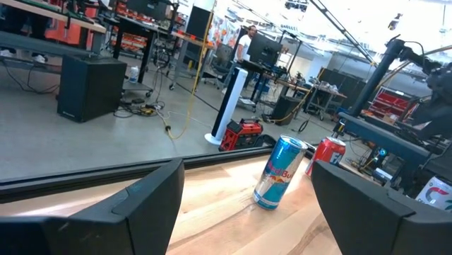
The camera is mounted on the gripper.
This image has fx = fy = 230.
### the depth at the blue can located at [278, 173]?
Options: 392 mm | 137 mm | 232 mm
392 mm

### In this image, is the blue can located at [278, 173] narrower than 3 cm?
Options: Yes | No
No

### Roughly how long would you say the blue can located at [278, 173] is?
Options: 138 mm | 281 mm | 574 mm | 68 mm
138 mm

